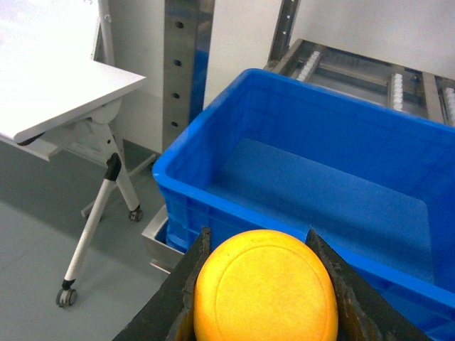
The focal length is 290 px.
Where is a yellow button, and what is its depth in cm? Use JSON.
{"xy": [264, 290], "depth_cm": 7.0}
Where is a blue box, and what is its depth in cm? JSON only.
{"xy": [202, 121], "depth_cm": 40.2}
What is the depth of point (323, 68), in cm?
105.1
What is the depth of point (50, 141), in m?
0.888
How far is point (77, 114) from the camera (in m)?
0.780
